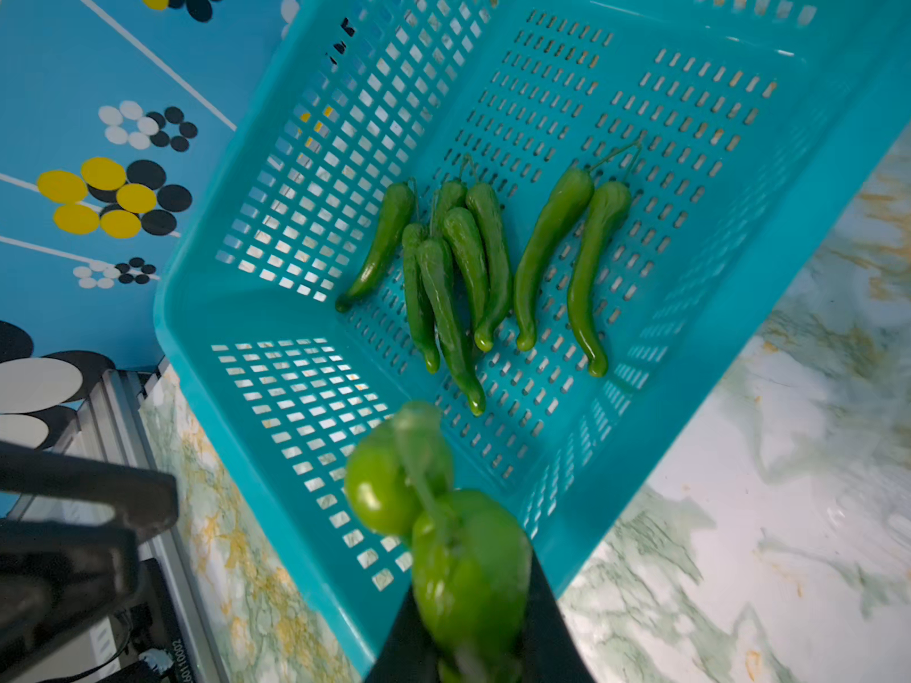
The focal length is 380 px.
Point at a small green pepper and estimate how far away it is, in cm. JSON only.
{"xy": [396, 209], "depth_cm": 28.4}
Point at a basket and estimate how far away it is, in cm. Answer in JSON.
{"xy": [764, 95], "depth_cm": 20.8}
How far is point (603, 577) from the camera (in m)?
0.203
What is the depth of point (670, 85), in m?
0.230
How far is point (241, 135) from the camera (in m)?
0.231
